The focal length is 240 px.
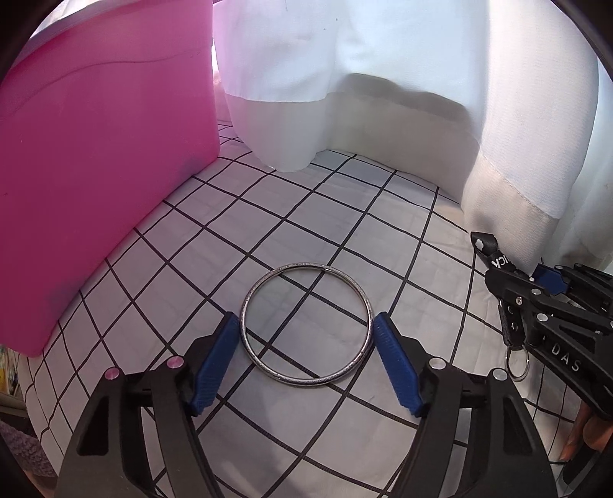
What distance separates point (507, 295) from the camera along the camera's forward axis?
0.380ft

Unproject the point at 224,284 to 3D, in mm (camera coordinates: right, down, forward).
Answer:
(-50, 17, 137)

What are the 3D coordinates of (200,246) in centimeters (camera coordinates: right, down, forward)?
(-7.5, -0.7, 15.5)

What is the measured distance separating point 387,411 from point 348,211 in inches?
5.41

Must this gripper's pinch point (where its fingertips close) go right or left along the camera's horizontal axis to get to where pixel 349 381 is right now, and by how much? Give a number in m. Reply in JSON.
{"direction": "right", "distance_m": 0.022}

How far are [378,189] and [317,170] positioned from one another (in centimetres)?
5.8

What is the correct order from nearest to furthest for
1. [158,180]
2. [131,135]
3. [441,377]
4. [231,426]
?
[441,377], [231,426], [131,135], [158,180]

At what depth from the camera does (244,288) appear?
13.5 cm

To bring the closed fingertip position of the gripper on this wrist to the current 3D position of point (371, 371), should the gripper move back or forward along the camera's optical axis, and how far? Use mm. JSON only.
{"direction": "back", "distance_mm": 24}

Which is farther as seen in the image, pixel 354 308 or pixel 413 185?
pixel 413 185

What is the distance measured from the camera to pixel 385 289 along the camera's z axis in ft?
0.44

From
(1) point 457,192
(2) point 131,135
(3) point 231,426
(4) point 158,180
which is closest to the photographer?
(3) point 231,426

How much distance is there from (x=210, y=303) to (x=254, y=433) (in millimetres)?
77

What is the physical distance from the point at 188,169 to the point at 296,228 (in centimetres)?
12.6

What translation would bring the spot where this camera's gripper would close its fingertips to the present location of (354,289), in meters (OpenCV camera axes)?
(0.028, -0.015, 0.004)

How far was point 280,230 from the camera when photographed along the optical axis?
162 mm

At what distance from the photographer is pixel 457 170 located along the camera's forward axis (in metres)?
0.17

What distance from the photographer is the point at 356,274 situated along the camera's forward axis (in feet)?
0.46

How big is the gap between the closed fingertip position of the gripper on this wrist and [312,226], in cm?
6.5

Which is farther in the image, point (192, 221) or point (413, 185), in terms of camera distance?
point (413, 185)

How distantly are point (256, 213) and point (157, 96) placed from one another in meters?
0.12

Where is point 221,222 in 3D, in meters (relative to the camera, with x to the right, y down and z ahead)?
(-0.065, -0.025, 0.168)

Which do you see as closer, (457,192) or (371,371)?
(371,371)

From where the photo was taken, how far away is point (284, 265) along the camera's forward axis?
145 mm

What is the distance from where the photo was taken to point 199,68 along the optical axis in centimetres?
13.2

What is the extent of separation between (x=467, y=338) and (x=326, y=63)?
21.7cm

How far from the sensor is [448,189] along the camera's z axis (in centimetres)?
19.3
